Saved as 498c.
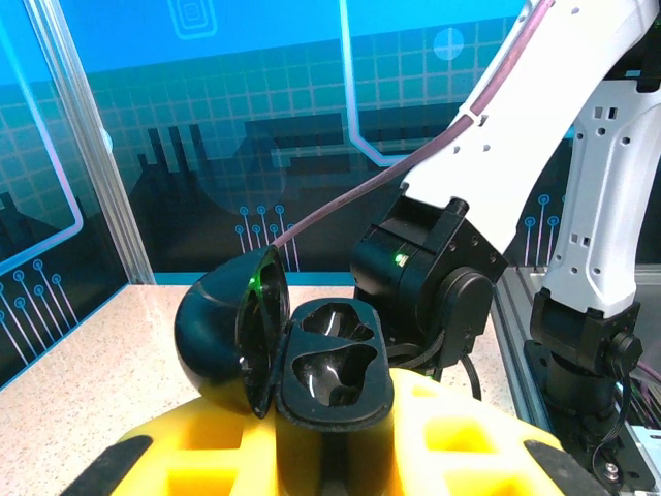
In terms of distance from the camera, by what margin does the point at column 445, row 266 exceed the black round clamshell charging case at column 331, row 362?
140 mm
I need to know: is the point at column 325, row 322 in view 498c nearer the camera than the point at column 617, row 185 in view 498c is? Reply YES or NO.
YES
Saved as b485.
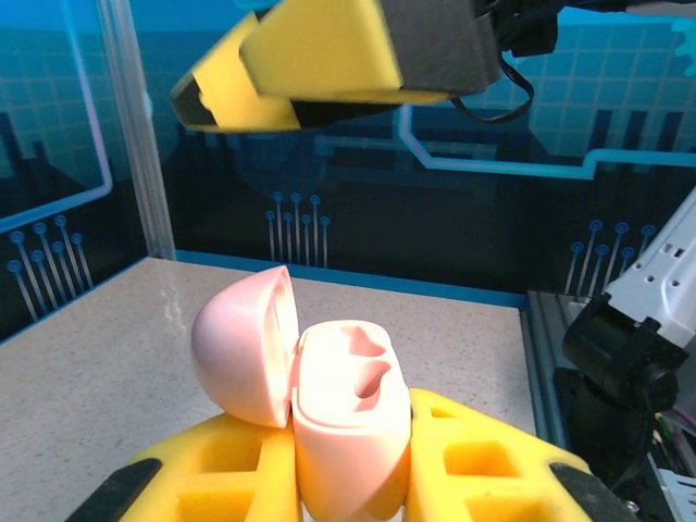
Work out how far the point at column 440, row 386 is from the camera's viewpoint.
508 mm
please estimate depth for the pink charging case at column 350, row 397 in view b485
72 mm
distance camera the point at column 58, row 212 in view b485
674 mm
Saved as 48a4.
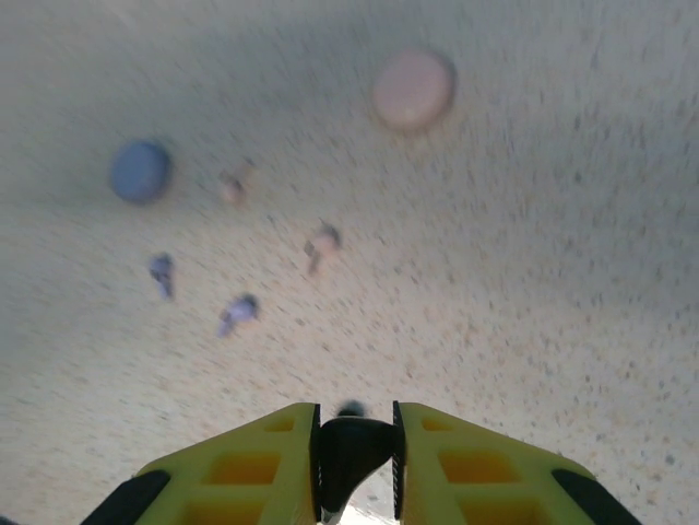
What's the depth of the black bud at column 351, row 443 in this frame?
86 mm
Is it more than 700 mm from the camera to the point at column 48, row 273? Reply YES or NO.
NO
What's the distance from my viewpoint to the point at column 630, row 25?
233 mm
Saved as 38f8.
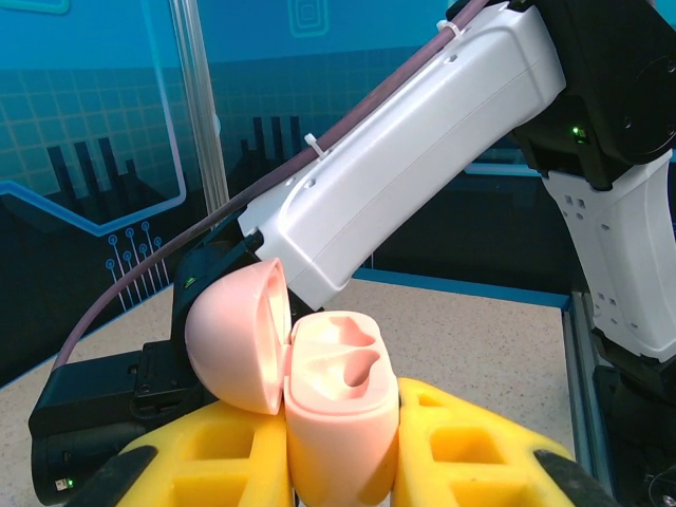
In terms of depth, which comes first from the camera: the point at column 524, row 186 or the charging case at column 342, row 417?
the charging case at column 342, row 417
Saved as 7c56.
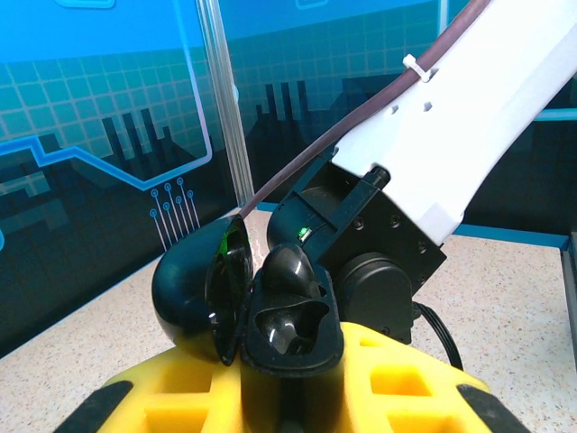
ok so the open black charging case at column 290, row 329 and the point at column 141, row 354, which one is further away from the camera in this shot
the point at column 141, row 354
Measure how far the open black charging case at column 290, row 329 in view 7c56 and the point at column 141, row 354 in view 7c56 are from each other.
495 mm
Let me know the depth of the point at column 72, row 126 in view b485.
679 mm
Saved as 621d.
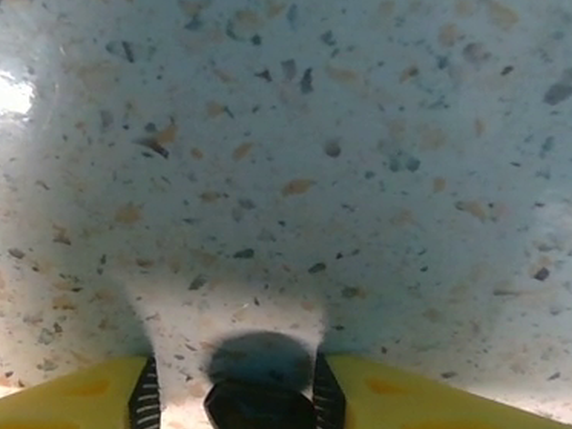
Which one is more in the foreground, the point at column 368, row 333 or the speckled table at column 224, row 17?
the speckled table at column 224, row 17
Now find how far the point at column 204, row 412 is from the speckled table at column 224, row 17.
65 mm
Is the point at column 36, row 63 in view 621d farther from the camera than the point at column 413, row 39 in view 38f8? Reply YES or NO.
NO
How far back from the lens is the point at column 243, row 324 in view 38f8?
65 mm
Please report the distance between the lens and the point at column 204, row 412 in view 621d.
99 mm
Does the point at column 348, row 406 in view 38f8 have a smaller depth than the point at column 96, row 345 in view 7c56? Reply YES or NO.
YES
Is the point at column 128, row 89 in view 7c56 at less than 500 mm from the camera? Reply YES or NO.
NO
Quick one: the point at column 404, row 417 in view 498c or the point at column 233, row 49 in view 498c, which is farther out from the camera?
the point at column 233, row 49 in view 498c
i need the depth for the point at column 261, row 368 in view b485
64 mm
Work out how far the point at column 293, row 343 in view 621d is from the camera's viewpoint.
90 mm
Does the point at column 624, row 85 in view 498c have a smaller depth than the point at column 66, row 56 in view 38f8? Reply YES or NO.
YES
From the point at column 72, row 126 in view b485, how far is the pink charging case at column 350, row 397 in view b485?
792 mm
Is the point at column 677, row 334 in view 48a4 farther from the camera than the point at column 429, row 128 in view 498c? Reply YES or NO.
NO
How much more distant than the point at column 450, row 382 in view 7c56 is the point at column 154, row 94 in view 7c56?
667 mm
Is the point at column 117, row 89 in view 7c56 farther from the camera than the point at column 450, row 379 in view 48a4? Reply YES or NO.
YES
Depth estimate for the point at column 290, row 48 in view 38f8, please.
742 mm
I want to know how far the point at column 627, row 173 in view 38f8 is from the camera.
247 mm
